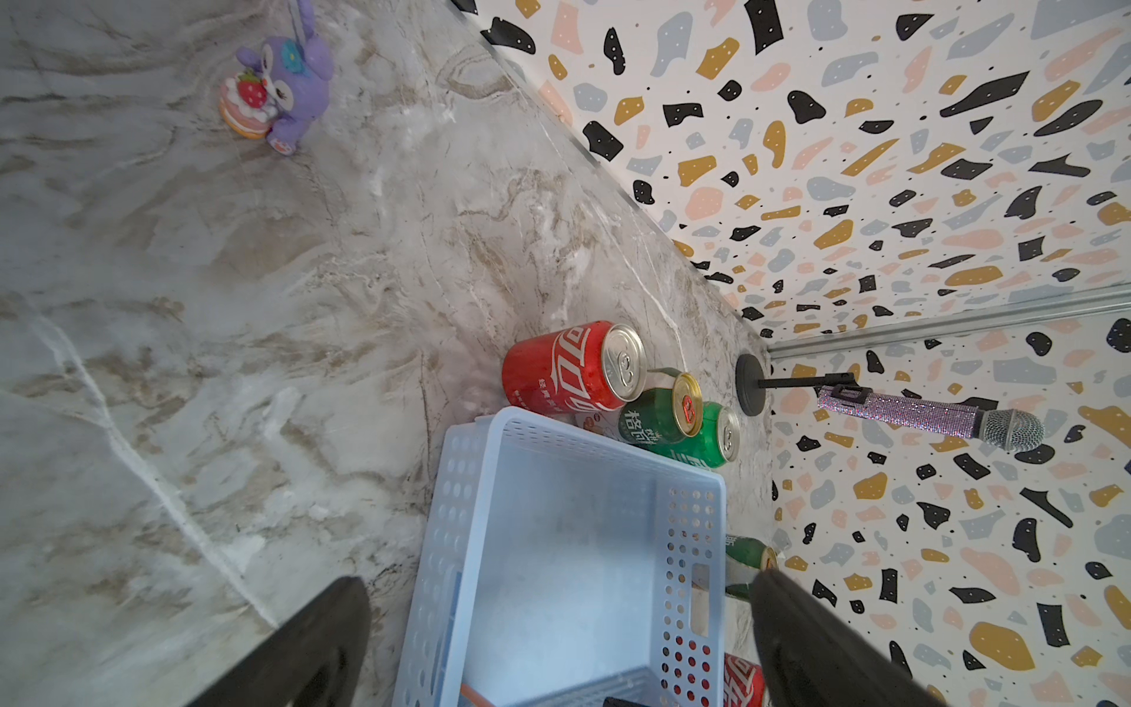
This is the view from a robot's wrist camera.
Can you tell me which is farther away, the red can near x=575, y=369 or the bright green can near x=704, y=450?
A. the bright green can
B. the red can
A. the bright green can

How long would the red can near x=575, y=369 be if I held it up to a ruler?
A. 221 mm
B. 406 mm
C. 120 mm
C. 120 mm

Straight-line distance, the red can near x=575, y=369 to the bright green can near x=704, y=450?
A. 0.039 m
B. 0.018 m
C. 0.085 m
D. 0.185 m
D. 0.185 m

